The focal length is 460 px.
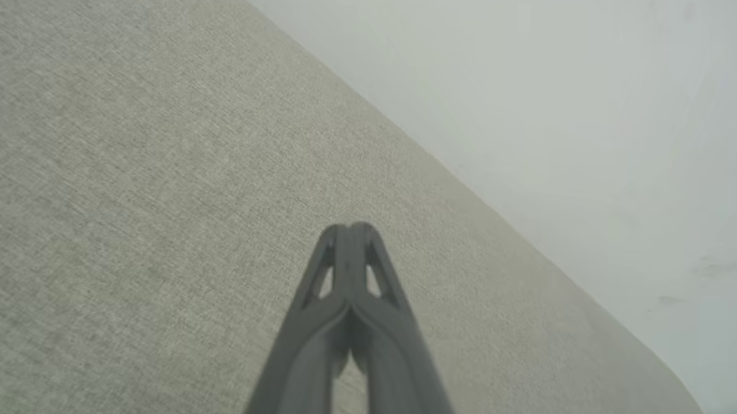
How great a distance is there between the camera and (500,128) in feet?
2.207

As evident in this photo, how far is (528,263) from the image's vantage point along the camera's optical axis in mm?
438

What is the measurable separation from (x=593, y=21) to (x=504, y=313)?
1.403 feet

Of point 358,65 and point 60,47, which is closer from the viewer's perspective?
point 60,47

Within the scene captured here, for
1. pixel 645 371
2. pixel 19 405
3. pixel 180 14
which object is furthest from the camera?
pixel 645 371

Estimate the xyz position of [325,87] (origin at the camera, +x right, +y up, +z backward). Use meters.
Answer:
(-0.035, 0.100, -0.381)

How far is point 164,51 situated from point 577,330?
1.325ft

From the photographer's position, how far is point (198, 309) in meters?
0.192

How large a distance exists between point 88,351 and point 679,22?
2.261 ft

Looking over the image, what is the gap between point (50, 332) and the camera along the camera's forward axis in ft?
0.507

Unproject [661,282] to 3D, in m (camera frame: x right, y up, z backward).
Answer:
(0.528, -0.136, -0.807)

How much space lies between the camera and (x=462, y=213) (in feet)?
1.329

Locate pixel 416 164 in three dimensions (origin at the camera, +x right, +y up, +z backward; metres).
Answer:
(0.044, 0.037, -0.404)

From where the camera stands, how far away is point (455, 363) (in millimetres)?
273

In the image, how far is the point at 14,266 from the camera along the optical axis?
158 millimetres

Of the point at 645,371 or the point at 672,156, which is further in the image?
the point at 672,156

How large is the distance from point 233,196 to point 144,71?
0.089 metres

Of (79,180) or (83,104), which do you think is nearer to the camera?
(79,180)

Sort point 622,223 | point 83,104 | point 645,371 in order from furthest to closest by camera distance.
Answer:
point 622,223, point 645,371, point 83,104

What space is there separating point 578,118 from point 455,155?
0.182 meters

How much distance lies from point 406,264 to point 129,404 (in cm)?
18.0

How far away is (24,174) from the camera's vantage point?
0.177 meters

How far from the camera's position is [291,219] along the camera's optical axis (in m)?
0.257
